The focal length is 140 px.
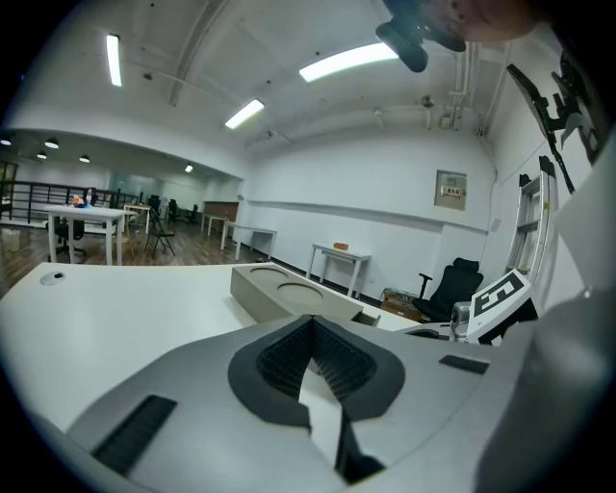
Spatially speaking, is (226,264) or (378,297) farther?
(226,264)

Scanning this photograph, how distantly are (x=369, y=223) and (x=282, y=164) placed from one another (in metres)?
2.593

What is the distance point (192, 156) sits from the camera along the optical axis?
9.069ft

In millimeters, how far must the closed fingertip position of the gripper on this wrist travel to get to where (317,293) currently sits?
146

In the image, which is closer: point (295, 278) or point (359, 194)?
point (295, 278)

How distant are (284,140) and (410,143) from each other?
2.678 m

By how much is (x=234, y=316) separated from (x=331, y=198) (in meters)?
2.581

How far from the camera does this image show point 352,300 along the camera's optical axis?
15.78 inches

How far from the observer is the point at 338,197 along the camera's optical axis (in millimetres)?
2493

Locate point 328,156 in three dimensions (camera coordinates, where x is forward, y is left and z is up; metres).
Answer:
(2.623, -0.363, 1.747)

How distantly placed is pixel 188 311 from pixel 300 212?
2.967m

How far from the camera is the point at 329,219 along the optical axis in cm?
266.4

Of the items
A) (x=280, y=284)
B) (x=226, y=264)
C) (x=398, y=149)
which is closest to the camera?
(x=280, y=284)

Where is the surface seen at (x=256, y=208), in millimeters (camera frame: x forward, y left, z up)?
(3994, 1549, 1040)

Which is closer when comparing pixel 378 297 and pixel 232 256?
pixel 378 297

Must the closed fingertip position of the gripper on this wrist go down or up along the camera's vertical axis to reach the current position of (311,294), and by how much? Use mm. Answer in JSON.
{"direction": "down", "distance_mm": 32}

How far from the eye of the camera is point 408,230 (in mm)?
1914

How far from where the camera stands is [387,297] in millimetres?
1814

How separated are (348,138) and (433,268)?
2669mm

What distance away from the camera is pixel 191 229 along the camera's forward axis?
467.9 cm

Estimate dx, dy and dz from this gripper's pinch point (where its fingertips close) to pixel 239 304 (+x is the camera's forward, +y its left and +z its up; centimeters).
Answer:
(15.4, 15.1, -6.8)

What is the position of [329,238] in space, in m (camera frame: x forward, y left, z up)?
(2.655, -0.354, 0.114)

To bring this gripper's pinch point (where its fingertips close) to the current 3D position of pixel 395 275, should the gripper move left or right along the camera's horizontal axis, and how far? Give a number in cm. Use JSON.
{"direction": "right", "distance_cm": 127.3}

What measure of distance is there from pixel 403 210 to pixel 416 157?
0.891 m

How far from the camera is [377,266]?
215.9 cm

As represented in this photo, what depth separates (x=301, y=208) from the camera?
3044 millimetres

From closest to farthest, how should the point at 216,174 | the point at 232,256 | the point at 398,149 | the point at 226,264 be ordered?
1. the point at 398,149
2. the point at 226,264
3. the point at 232,256
4. the point at 216,174
